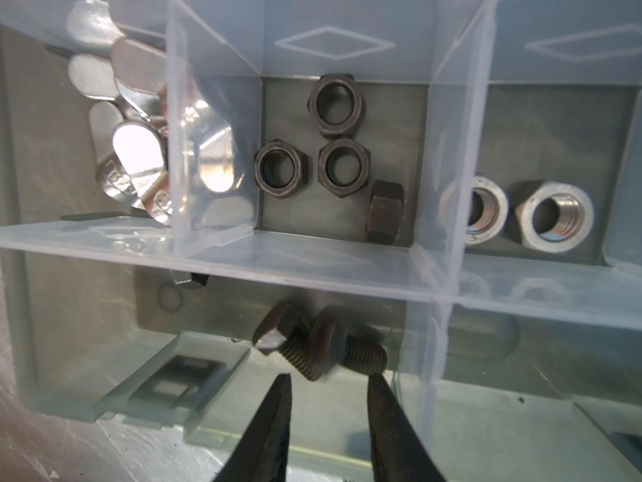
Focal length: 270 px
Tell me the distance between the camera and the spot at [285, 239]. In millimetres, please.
The spot at [285, 239] lies at roughly 113 millimeters from the camera.
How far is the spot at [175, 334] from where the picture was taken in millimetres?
The estimated depth of the spot at [175, 334] from the camera is 150 millimeters.
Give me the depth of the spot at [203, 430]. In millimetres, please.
The camera is separated from the spot at [203, 430] by 100 millimeters.
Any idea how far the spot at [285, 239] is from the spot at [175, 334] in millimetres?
Measured in 3D, the distance from the spot at [285, 239] to the spot at [175, 334] is 88 millimeters.
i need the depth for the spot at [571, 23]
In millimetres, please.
The distance between the camera and the spot at [571, 23] comes out to 61 millimeters.
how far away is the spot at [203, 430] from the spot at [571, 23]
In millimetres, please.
A straight line from the spot at [571, 23] to the spot at [203, 430] would be 156 millimeters long.
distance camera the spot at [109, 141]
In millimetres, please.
From where the picture was taken, the spot at [109, 141] is about 119 millimeters away.
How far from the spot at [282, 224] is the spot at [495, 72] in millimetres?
The actual distance between the spot at [495, 72] and the spot at [282, 224] is close to 100 millimeters.
